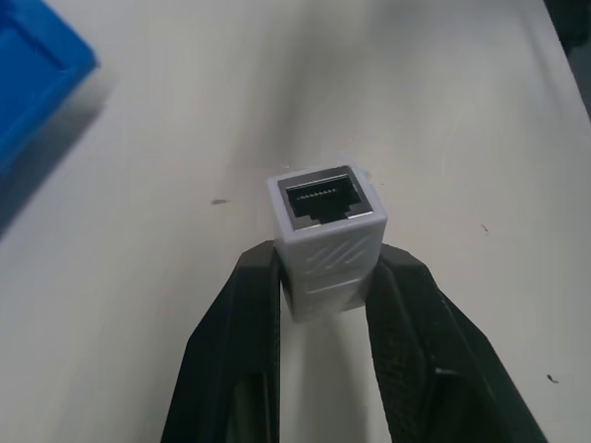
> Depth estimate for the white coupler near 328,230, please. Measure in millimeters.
Depth: 75 mm.
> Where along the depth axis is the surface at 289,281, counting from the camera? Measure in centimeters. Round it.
It's 9 cm away.
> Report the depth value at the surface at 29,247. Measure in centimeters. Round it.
13 cm from the camera.
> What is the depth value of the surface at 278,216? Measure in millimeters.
78 mm, roughly.
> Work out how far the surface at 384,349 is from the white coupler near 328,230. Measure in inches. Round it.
My estimate is 1 in.
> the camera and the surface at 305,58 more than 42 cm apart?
No
